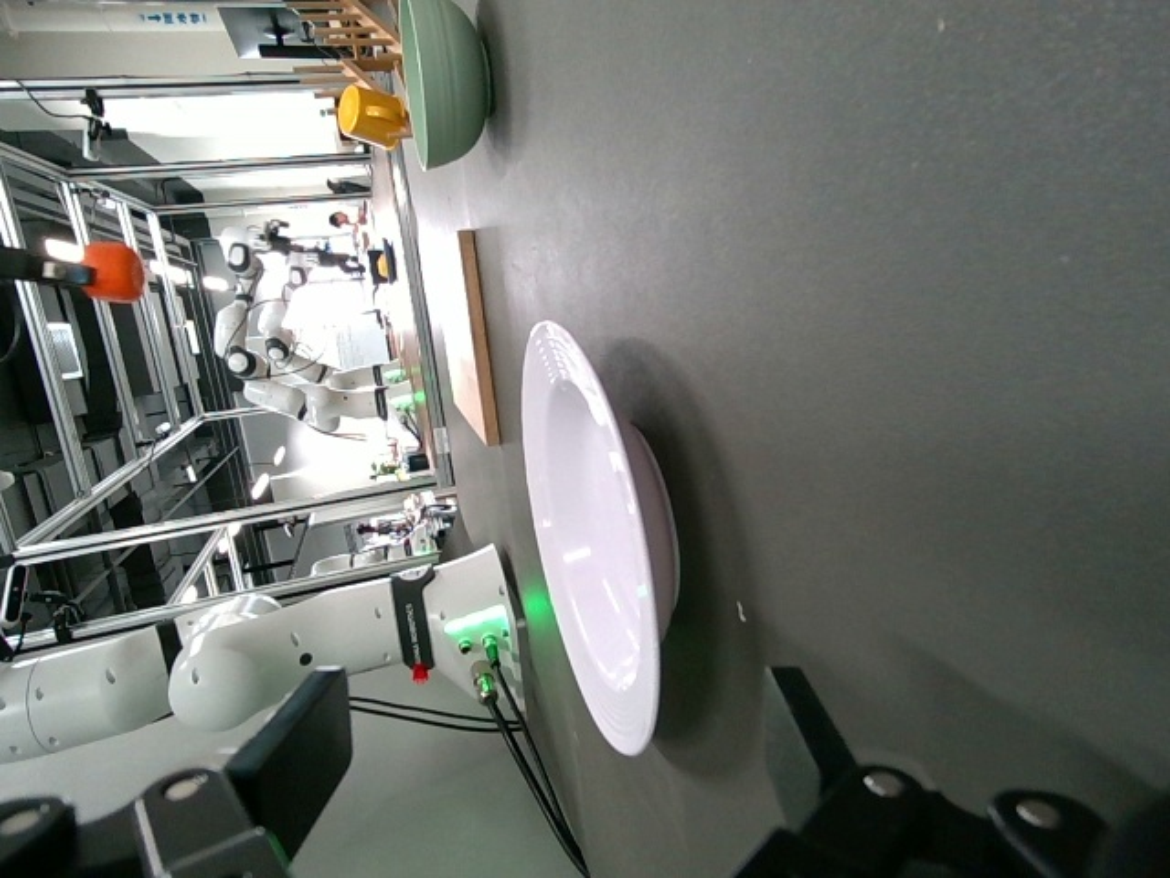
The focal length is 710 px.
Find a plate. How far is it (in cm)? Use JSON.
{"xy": [604, 520], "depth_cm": 39.8}
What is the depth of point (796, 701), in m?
0.133
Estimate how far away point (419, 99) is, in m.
0.578
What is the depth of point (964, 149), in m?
0.141
